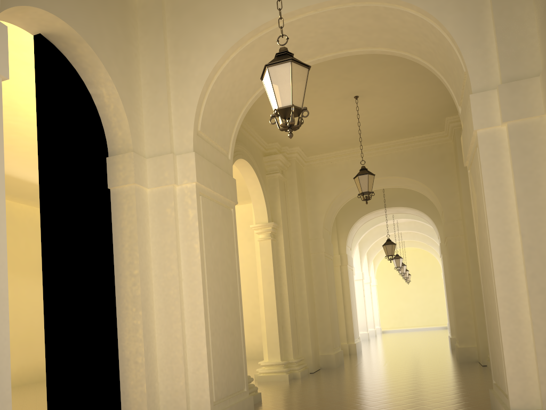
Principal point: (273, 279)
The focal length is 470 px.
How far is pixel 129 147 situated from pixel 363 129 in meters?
8.17

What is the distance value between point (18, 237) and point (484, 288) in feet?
54.5

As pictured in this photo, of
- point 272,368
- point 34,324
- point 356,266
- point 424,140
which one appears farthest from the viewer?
point 356,266

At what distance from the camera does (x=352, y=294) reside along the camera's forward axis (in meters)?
19.3

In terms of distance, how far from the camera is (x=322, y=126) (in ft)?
40.7

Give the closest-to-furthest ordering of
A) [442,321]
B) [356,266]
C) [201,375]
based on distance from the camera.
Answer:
[201,375]
[356,266]
[442,321]

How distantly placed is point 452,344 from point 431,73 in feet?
34.4

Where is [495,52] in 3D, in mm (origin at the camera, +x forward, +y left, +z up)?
(5336, -2544, 2597)

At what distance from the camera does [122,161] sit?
6.31 m

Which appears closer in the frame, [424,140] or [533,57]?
[533,57]

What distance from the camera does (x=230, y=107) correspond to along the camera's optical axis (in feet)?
24.0

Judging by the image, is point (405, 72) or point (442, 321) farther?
point (442, 321)

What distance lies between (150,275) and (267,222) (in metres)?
6.74

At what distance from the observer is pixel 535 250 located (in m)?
5.00

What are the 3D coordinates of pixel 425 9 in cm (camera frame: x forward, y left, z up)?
(561, -183, 324)

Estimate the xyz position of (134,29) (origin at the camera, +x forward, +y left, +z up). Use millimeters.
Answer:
(6667, 1983, 3565)

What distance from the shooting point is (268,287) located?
12779mm

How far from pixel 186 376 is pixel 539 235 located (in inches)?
180

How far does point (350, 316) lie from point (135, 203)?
13540 mm

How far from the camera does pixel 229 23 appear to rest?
643 cm

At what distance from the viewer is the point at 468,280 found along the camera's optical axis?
13166 mm

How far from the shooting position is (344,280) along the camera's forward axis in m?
18.8

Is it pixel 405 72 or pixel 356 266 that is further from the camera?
pixel 356 266
